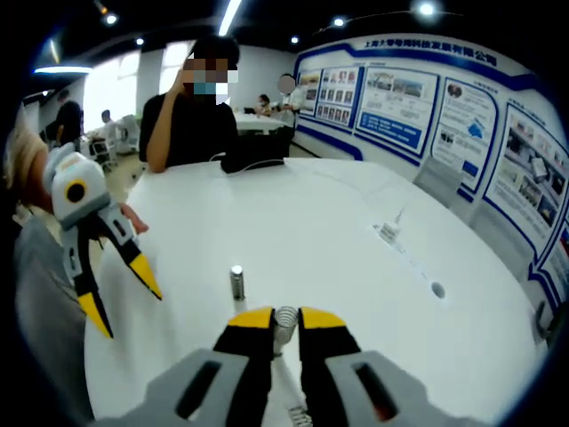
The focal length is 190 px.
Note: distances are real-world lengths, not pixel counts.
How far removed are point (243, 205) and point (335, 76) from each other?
3.337 metres

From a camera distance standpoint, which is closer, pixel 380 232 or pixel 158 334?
pixel 158 334

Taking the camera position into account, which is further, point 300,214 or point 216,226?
point 300,214

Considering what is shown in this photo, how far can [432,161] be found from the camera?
135.2 centimetres

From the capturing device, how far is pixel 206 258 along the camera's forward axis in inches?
10.62

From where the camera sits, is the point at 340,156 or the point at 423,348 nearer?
the point at 423,348

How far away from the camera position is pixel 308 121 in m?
3.529

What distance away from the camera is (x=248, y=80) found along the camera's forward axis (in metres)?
3.450

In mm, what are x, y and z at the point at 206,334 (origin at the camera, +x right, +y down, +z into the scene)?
(-93, 133, 173)

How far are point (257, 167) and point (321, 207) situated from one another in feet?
0.940

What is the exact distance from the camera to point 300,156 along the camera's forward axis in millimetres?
3571

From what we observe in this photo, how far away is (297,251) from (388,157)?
2.325 m

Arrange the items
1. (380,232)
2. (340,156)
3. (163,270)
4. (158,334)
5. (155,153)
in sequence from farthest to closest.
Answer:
(340,156) → (155,153) → (380,232) → (163,270) → (158,334)

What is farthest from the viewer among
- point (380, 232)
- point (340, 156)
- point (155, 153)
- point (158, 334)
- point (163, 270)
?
point (340, 156)

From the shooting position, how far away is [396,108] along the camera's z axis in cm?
170.7

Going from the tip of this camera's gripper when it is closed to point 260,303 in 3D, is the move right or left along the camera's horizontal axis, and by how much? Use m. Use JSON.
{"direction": "left", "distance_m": 0.039}

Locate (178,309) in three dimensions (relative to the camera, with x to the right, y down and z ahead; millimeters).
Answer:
(-139, 114, 190)

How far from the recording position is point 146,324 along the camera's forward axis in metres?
0.156

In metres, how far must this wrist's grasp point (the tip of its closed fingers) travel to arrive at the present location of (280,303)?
0.113

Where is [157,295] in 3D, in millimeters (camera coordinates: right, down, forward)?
(-125, 74, 139)

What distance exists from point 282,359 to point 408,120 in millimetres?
2416

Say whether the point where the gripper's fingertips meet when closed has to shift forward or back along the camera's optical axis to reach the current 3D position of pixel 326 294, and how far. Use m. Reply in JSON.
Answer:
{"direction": "forward", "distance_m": 0.120}

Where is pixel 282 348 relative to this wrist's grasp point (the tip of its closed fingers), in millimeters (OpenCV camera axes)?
(-10, 83, 50)

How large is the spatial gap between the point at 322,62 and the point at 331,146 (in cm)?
183.7

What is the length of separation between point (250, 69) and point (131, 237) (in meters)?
4.815

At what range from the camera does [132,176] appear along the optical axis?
2.195 metres

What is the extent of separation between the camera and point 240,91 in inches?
139.90
